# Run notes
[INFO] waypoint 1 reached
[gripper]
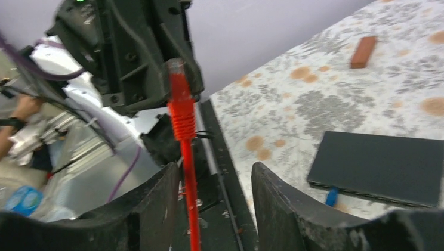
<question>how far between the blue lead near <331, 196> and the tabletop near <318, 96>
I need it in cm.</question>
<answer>23.8</answer>
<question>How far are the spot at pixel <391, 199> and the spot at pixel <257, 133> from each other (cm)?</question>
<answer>27.4</answer>
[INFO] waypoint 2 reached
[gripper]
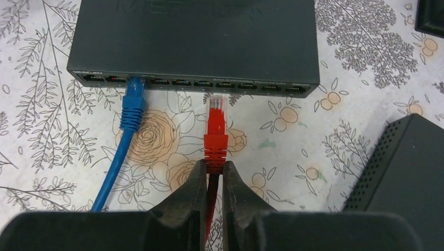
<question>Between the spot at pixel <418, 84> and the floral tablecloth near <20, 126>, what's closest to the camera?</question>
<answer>floral tablecloth near <20, 126></answer>
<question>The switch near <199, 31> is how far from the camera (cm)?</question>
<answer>16.9</answer>
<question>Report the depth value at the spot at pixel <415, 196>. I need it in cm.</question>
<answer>14.6</answer>
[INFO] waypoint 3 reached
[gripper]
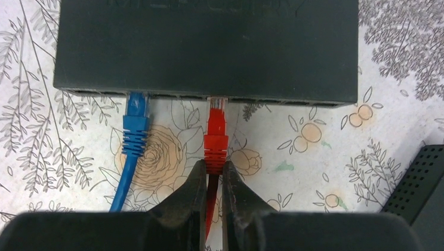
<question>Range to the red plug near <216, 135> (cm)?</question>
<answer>13.5</answer>
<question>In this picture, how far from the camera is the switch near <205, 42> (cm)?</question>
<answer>13.5</answer>
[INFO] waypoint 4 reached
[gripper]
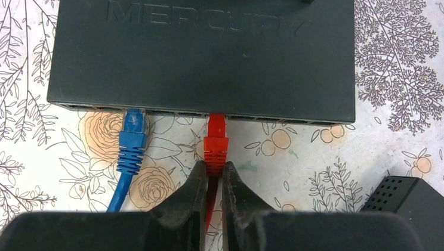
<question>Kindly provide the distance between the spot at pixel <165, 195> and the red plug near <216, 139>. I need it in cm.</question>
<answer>4.6</answer>
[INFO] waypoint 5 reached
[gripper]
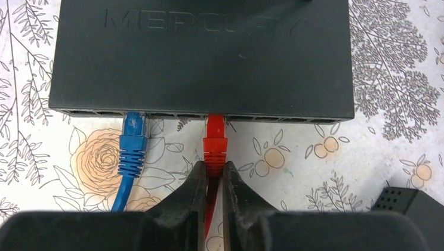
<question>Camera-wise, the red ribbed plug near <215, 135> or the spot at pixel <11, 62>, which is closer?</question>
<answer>red ribbed plug near <215, 135></answer>
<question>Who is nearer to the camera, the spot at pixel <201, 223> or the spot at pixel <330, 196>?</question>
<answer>spot at pixel <201, 223></answer>
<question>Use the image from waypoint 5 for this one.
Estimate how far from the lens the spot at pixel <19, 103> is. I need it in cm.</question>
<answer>15.0</answer>
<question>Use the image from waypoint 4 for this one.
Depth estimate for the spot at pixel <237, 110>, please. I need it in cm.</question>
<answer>13.3</answer>
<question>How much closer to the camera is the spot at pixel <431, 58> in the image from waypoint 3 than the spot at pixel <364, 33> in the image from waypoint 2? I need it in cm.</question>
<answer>4.0</answer>
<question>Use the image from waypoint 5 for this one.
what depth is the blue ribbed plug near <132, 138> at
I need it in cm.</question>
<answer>13.5</answer>
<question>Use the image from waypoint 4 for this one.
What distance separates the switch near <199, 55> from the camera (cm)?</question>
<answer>13.3</answer>
